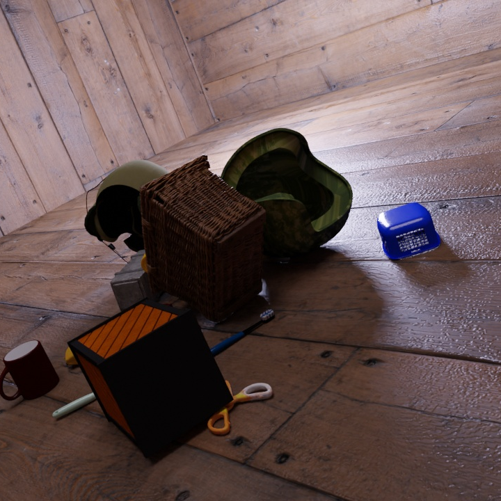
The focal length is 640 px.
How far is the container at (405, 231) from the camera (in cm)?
112.2
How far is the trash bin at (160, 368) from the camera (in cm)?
89.7
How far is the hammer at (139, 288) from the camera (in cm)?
136.5
